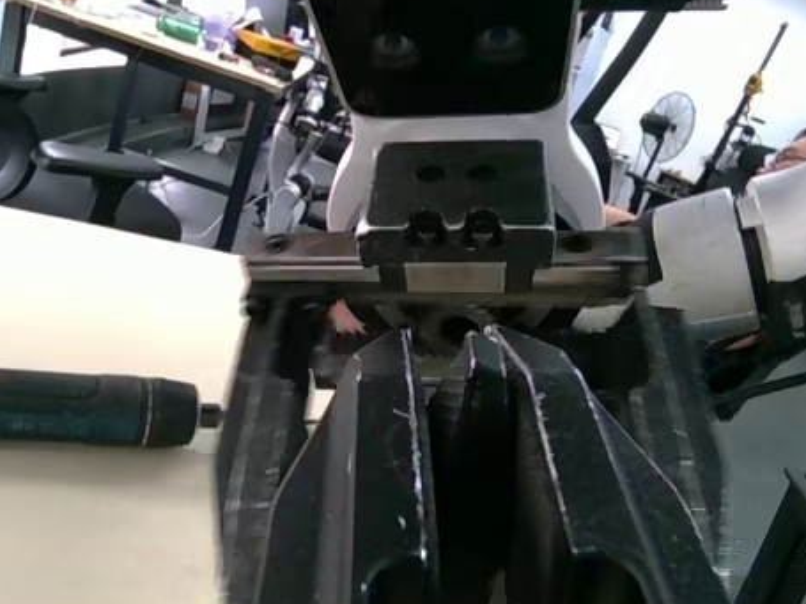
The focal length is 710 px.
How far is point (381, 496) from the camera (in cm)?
6.1
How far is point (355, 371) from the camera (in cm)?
7.8
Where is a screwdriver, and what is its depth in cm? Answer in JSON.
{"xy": [4, 402], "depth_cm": 34.9}
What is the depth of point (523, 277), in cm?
12.4
